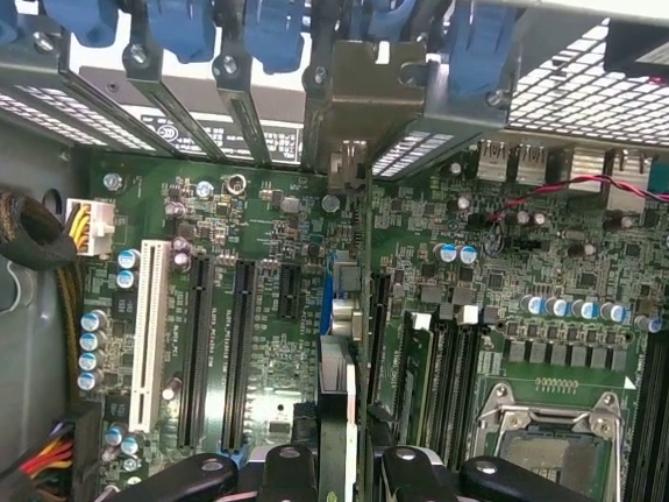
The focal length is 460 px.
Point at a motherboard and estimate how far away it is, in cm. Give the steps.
Position in the image: (496, 316)
Opposite edges: (85, 306), (659, 330)
Apparent size = √((659 − 85)² + (330 − 306)²) = 575 px
True size ≈ 27.5 cm
Depth = focal length × true size ÷ apparent size = 460 × 27.5 ÷ 575 = 22.0 cm
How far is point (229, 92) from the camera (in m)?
0.107
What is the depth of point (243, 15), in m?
0.093
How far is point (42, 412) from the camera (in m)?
0.196
